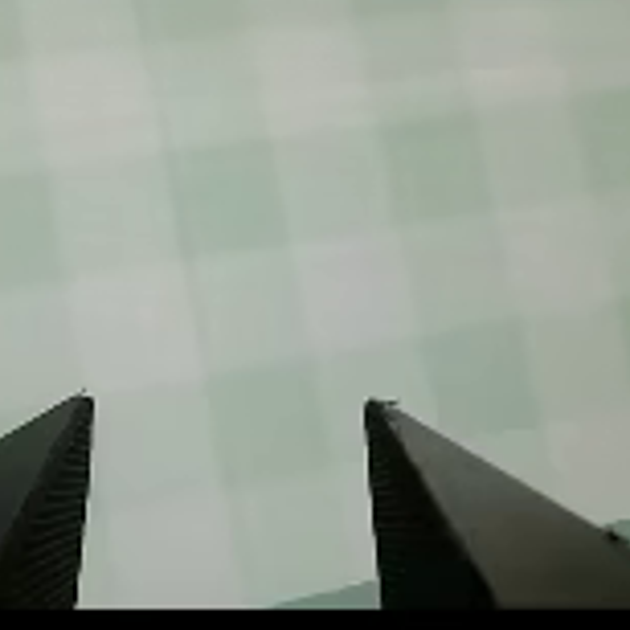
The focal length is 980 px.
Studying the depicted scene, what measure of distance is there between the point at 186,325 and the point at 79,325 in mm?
35

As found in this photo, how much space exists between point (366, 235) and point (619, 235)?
9.9cm

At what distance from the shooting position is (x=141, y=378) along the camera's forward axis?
0.324 m

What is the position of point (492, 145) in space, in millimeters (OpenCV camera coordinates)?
(65, -62, 364)

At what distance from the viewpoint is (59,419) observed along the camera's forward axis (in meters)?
0.106

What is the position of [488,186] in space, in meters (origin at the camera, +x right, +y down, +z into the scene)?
(0.063, -0.047, 0.362)

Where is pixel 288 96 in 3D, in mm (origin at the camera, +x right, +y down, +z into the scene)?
(-9, -77, 345)

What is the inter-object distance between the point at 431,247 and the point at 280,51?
88 millimetres

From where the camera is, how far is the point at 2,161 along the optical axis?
0.319m

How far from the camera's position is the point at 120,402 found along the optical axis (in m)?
0.322

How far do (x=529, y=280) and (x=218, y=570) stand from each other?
0.495 ft

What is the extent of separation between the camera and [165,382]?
1.070ft

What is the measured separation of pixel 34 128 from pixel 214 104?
0.204 feet

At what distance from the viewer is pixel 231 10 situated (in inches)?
13.49

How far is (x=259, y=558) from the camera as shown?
1.079 ft

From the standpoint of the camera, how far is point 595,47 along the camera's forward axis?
14.87 inches

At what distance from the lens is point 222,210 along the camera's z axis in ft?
1.104

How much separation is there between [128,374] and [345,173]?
4.08 inches
